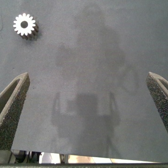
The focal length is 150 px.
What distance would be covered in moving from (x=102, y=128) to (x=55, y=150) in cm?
10.1

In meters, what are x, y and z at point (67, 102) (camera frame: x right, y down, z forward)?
(-0.033, 0.035, 0.297)

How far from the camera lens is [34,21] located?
0.915 feet

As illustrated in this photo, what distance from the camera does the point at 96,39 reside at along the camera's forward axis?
306 mm

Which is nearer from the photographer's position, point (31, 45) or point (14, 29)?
point (14, 29)

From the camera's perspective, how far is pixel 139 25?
311 millimetres

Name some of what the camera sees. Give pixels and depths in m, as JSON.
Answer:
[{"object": "smaller gear", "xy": [24, 24], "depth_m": 0.283}]

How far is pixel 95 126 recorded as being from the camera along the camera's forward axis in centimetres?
29.7

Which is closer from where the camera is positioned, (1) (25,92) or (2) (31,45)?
(1) (25,92)

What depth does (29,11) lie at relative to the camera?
0.994ft

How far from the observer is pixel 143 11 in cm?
31.3

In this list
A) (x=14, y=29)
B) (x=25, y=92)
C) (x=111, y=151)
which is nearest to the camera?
(x=25, y=92)

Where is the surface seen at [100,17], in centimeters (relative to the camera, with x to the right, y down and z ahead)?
(3.3, -13.5, 30.8)

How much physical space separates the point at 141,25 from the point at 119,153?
0.257m

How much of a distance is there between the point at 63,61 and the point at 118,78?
113mm

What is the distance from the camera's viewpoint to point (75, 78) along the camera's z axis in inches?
11.82

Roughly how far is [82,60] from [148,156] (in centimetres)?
22.5

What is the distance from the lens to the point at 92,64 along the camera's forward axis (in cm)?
30.3
